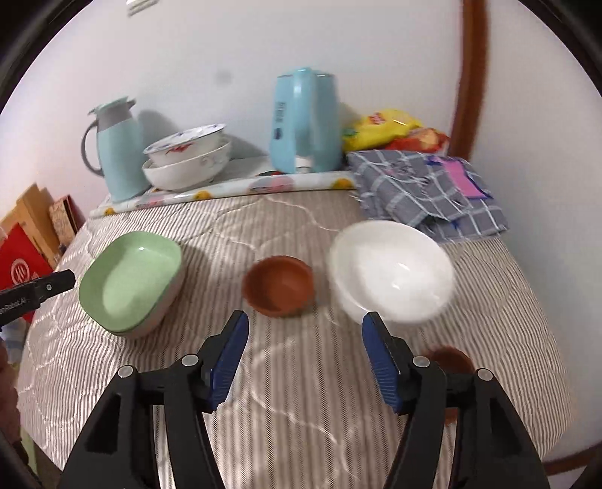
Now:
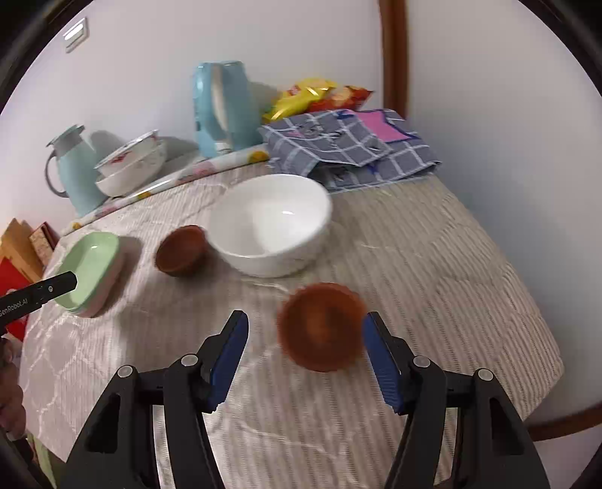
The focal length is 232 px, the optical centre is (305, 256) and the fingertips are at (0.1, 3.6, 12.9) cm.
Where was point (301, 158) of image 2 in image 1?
[406, 205]
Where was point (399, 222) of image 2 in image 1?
[479, 283]
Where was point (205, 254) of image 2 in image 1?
[311, 297]
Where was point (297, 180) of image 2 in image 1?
[417, 235]
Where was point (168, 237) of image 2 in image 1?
[258, 264]
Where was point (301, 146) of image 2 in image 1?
[404, 191]
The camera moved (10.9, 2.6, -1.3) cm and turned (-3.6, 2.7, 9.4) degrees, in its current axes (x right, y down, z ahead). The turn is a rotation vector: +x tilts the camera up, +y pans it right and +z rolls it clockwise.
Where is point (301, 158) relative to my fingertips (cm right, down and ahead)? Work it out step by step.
Match in image 1: (406, 205)
Lens distortion: too large to triangulate
Depth ≈ 28.4 cm
Right of the camera ≈ -0.6 cm
Down from the camera ≈ -12.7 cm
From the fingertips = (right, down, depth) - fingertips = (-0.6, -12.7, 28.4) - (0.1, 3.6, 12.9) = (-0.7, -16.3, 15.5) cm
If I closed now, would that point be between the fingertips? no
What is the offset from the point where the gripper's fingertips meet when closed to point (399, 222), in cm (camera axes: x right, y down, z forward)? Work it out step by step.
Match in image 1: (479, 283)
Lens distortion: too large to triangulate
Depth ≈ 27.2 cm
Right of the camera ≈ 11.7 cm
Down from the camera ≈ -4.3 cm
From the fingertips = (right, down, depth) - fingertips = (11.7, -4.3, 27.2) - (0.1, 3.6, 12.9) = (11.6, -7.9, 14.3) cm
If I closed now, would that point be between the fingertips? no
